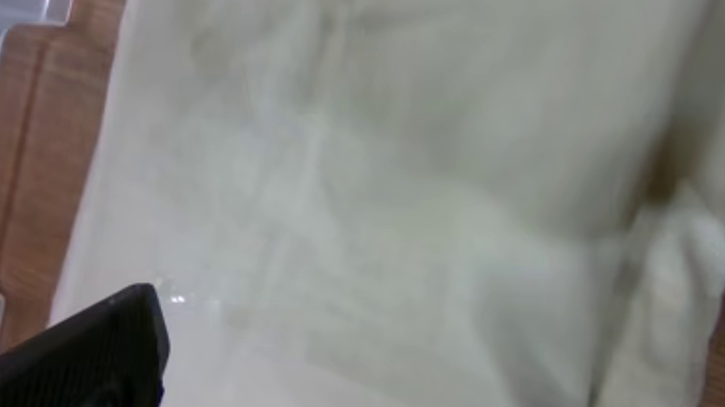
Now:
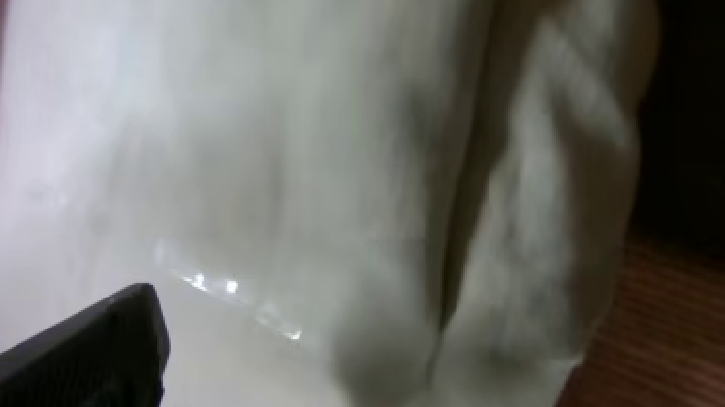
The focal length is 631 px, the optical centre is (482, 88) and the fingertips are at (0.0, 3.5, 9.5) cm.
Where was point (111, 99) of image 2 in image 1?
[253, 206]
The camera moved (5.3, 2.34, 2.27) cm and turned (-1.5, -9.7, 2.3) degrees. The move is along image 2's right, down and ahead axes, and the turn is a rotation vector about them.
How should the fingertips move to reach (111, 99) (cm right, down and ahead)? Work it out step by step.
Same point in image 1: (253, 206)
Lens distortion: small
Without the rotation = (253, 206) rotated by (1.5, 9.7, -2.3) degrees = (373, 191)
Disparity in x = 373 - 111 = 262 px
Pixels from centre = 373 - 482 = -109 px
Depth = (focal length * move right - pixels from centre * move ahead) / disparity = (631 * 5.3 - (-109) * 2.27) / 262 = (3344.3 - (-247.43)) / 262 = 3591.73 / 262 = 13.7 cm
Right of the camera = (x - centre x) * depth / focal length = (111 - 482) * 13.7 / 631 = -8.1 cm
Down from the camera = (y - centre y) * depth / focal length = (99 - 88) * 13.7 / 631 = 0.2 cm
From the fingertips = (right, down, depth) - fingertips = (-8.1, 0.2, 13.7) - (0.0, 3.5, 9.5) = (-8.1, -3.3, 4.2) cm
Between the fingers? no
